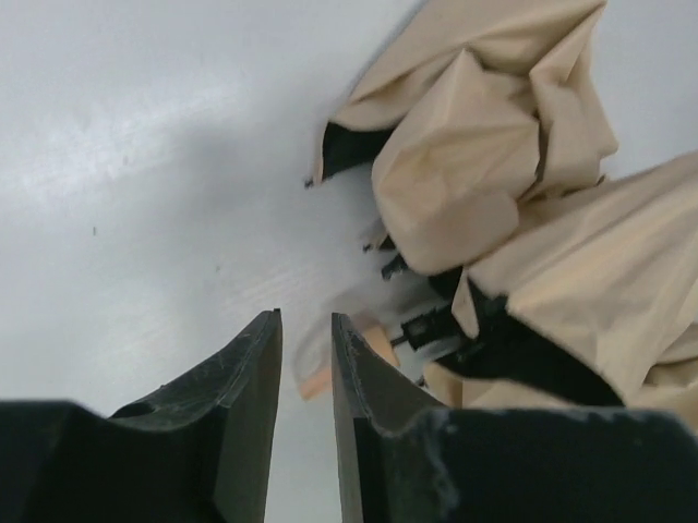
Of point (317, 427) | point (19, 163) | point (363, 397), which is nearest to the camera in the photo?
point (363, 397)

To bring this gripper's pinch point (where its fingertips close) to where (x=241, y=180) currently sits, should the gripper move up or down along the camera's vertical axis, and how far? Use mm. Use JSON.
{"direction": "up", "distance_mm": 64}

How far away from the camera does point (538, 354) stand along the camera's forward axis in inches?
8.94

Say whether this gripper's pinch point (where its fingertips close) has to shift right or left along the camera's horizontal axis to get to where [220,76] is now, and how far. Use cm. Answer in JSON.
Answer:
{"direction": "left", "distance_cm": 5.5}

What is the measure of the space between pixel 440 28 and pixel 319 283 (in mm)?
156

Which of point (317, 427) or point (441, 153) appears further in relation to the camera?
point (317, 427)

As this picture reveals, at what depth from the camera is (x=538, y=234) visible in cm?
21.3

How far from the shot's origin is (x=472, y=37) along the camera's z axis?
236mm

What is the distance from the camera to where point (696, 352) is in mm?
226

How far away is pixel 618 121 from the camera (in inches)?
12.75

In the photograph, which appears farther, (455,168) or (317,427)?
(317,427)

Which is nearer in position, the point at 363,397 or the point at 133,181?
the point at 363,397

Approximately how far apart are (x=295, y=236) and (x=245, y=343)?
17.3 centimetres

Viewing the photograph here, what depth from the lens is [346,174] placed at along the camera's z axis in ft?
0.918

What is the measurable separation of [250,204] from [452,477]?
0.249 meters

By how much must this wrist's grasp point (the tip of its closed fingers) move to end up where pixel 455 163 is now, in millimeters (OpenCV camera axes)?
(67, -68, 95)

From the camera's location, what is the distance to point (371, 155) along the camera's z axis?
269mm

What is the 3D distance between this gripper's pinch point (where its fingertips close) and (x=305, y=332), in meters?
0.151

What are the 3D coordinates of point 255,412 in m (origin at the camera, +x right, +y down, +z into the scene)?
(-0.017, 0.028, 0.085)

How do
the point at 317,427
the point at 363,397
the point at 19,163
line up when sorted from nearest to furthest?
the point at 363,397, the point at 19,163, the point at 317,427

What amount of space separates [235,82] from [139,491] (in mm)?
245

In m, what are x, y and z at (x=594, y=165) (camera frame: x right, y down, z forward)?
(0.129, -0.051, 0.255)

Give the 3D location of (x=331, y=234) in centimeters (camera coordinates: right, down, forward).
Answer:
(-1.1, -1.6, 28.6)

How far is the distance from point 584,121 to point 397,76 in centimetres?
10.1

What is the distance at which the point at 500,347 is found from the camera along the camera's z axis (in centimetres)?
24.0

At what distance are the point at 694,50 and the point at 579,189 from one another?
6.35 inches

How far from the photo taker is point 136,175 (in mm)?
247
